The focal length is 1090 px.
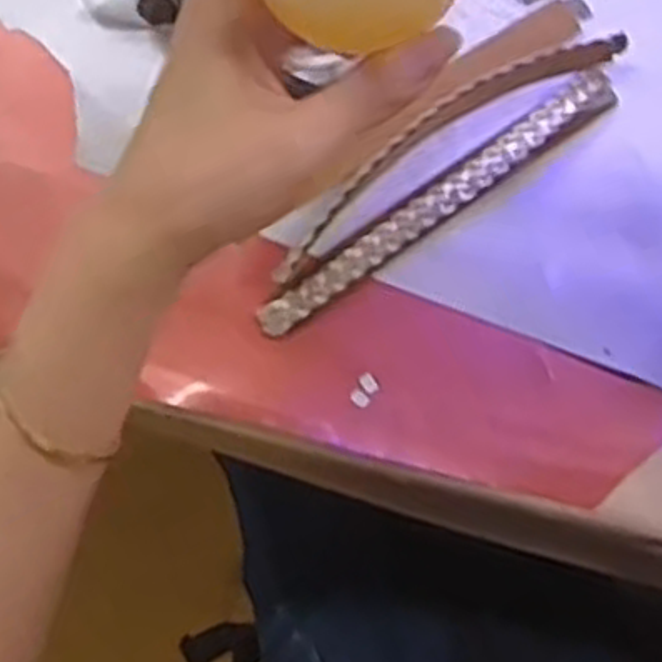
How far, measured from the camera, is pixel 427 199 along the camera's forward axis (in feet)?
1.486

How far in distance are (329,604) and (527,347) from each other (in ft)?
0.684

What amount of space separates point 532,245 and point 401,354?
74 millimetres

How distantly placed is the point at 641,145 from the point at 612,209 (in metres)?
0.033

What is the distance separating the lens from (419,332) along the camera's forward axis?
0.466m

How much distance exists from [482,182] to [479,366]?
77 millimetres

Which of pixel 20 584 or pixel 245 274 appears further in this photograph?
pixel 245 274

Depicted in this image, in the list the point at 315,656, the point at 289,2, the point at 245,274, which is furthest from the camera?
the point at 315,656

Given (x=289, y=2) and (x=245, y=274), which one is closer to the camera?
(x=289, y=2)

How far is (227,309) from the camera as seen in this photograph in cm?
47.5

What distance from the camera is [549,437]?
17.70 inches

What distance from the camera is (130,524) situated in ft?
3.901

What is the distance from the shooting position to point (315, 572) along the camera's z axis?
603 millimetres

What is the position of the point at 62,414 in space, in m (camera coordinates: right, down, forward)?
(-0.084, 0.025, 0.364)

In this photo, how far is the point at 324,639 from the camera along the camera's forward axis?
589 mm

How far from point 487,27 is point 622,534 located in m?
0.228

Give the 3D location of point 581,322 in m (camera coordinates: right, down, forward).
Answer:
(0.106, -0.004, 0.458)

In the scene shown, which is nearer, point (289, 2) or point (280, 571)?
point (289, 2)

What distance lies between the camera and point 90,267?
1.124ft

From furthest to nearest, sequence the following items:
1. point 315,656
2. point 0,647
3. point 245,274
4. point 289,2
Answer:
point 315,656, point 245,274, point 0,647, point 289,2

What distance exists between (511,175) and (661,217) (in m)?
0.071

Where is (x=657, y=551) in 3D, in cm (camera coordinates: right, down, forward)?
(13.7, 9.1, 45.8)

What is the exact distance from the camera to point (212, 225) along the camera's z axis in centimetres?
33.9
